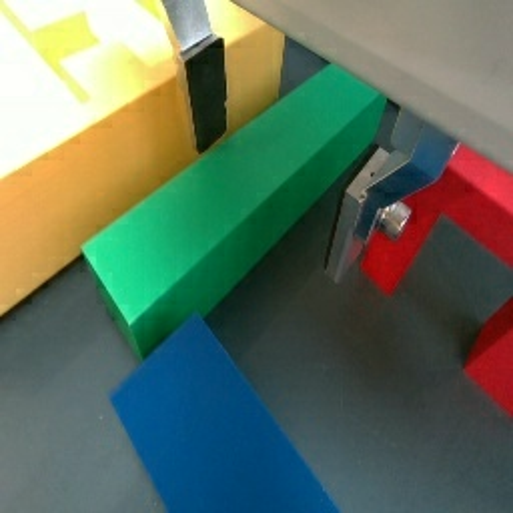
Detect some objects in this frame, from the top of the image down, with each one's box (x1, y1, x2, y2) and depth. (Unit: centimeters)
yellow block: [0, 0, 283, 315], 14.0 cm
green rectangular block: [82, 66, 385, 357], 13.0 cm
red block: [361, 146, 513, 295], 11.7 cm
red block: [465, 299, 513, 415], 14.1 cm
blue rectangular block: [112, 317, 337, 513], 9.7 cm

